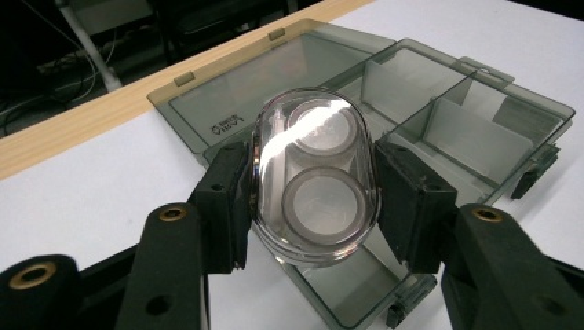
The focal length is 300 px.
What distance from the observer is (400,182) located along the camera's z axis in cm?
8.2

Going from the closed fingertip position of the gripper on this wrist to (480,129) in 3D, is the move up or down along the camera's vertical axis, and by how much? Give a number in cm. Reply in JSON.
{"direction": "up", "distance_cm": 2.9}

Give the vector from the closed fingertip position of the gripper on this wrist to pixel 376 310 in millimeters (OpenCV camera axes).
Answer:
(25, 52, 8)

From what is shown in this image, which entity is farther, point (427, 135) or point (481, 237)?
point (427, 135)

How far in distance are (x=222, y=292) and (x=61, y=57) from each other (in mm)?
1813

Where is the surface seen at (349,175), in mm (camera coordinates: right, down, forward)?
(17, 3, 90)

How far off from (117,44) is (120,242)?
1916 millimetres

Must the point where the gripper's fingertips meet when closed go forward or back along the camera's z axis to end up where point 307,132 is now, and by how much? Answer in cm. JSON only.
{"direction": "back", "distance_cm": 1.8}

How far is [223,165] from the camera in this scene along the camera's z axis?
86 millimetres

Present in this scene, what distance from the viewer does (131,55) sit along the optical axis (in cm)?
165.0

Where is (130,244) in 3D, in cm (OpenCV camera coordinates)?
(-10.6, 5.2, 19.5)

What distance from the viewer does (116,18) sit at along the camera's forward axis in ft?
4.158

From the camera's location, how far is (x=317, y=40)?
326 millimetres

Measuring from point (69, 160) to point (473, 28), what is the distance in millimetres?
424

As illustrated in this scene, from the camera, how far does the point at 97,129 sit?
0.299 meters

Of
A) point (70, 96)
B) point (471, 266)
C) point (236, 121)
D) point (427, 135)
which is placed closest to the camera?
point (471, 266)

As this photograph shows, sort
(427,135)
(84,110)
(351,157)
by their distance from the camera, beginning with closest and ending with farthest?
1. (351,157)
2. (427,135)
3. (84,110)

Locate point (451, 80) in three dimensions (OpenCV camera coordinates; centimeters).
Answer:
(12.3, -6.6, 23.0)

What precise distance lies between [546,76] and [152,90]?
0.393m

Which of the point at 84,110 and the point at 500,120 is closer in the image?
the point at 500,120

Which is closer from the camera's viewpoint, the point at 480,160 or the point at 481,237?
the point at 481,237

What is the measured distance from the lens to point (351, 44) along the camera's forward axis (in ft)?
0.949

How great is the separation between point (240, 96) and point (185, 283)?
0.803 ft

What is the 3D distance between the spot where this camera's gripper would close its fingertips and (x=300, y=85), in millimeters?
188

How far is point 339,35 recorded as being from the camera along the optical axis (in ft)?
0.998

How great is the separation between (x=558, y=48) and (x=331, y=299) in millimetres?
335

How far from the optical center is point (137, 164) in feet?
0.788
